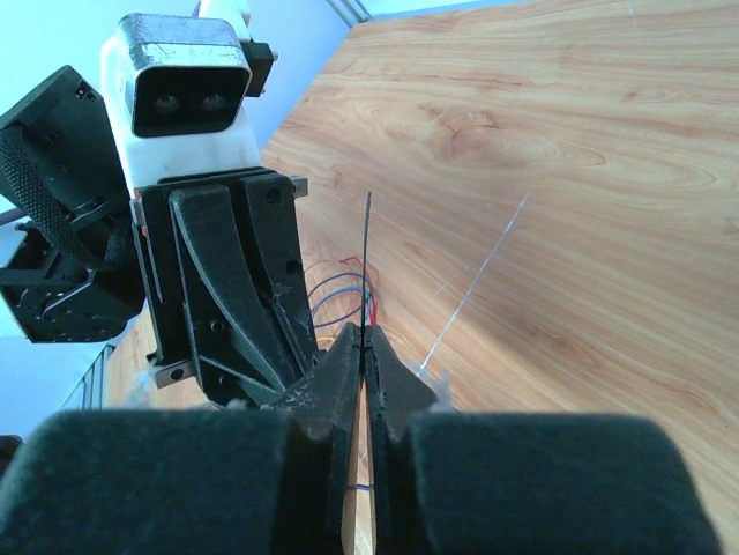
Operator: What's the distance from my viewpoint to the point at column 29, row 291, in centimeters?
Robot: Approximately 25.4 cm
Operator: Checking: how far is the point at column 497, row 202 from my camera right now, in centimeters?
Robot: Approximately 32.8 cm
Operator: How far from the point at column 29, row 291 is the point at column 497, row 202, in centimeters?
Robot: Approximately 30.4 cm
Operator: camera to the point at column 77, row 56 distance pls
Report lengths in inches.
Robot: Approximately 24.8 in
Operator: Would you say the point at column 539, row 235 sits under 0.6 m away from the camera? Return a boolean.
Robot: True
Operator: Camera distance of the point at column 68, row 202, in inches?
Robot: Approximately 8.8 in
